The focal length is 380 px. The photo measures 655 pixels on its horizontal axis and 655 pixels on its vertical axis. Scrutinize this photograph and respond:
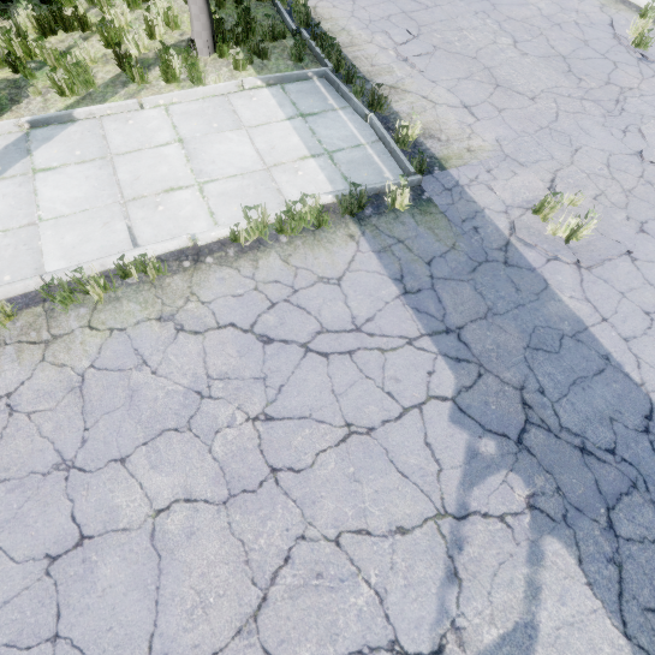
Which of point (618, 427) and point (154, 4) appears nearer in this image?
point (618, 427)

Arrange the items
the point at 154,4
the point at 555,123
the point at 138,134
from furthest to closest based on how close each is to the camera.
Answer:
the point at 154,4, the point at 555,123, the point at 138,134

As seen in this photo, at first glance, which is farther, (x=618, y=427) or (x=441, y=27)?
(x=441, y=27)

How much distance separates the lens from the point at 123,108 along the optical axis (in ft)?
19.8

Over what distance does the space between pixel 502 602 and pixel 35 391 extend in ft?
15.3

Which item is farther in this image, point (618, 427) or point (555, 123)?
point (555, 123)

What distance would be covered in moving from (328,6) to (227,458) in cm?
961

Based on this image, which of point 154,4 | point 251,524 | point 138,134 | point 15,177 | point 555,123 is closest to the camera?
point 251,524

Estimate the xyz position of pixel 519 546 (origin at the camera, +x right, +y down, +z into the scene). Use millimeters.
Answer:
(1698, 1924, 3396)

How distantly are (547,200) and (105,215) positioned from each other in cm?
596

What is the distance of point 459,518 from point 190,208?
479 centimetres

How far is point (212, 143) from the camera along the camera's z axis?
578 cm

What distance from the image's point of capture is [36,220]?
16.1 feet

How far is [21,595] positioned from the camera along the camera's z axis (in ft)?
10.1

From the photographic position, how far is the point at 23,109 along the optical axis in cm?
597

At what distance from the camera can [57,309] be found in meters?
4.10

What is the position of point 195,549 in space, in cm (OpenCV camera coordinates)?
(-110, 185, 327)

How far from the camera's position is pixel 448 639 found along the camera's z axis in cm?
306

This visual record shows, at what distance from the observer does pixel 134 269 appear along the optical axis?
4364 mm

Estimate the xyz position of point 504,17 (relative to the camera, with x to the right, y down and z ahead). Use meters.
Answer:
(4.09, -7.17, 8.62)

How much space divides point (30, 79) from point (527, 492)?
30.1 ft

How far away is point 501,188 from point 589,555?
470 cm

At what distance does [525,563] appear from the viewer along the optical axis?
3.34 metres
